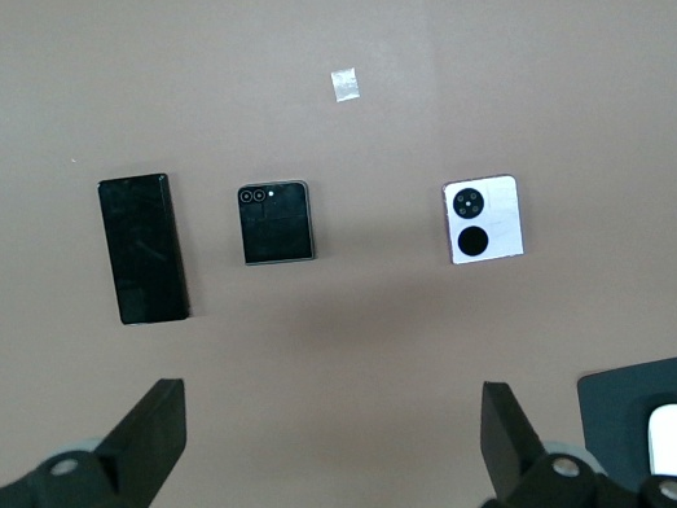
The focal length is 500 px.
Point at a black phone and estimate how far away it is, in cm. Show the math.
Position in the image: (136, 204)
Opposite edges: (131, 178), (156, 321)
Size in pixels = sqrt((156 - 131)**2 + (321 - 178)**2) = 145 px
True size ~ 15.5 cm
Distance = focal length * true size / size in pixels = 500 * 15.5 / 145 = 53.4 cm
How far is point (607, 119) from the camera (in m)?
0.52
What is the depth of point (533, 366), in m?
0.55
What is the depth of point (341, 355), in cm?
54.9
